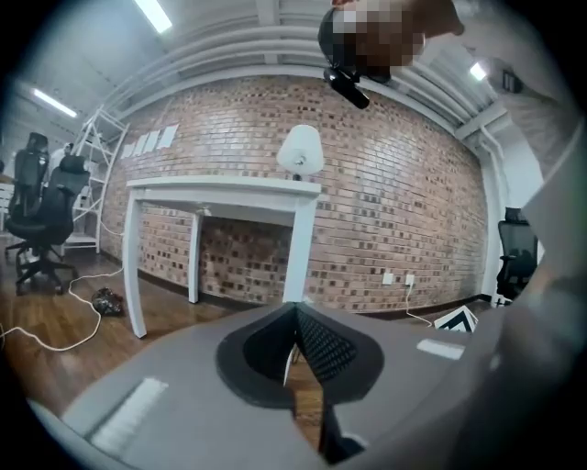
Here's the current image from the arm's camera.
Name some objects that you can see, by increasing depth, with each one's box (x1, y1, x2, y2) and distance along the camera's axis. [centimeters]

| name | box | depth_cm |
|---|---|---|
| white table lamp | [277, 125, 324, 181] | 55.0 |
| white wall outlet | [382, 273, 393, 285] | 97.2 |

